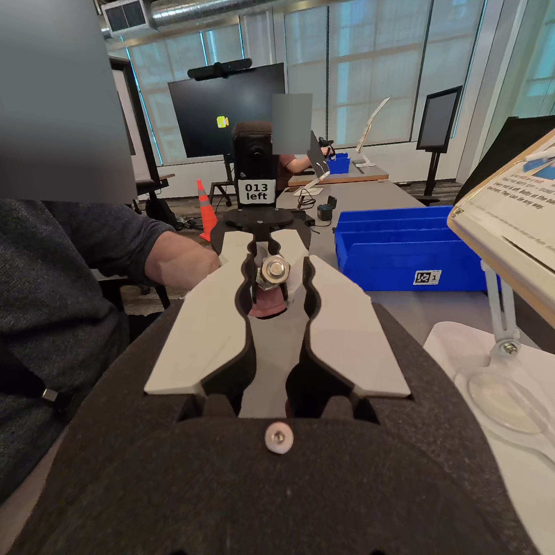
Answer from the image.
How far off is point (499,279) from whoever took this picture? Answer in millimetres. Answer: about 413 millimetres
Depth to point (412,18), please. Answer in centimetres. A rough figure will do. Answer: about 350 centimetres
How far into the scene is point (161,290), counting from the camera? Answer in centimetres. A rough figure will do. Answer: about 84 centimetres
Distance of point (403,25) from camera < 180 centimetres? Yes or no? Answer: no
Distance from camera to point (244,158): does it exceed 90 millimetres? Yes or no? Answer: yes
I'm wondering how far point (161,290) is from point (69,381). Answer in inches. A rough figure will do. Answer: about 24 inches
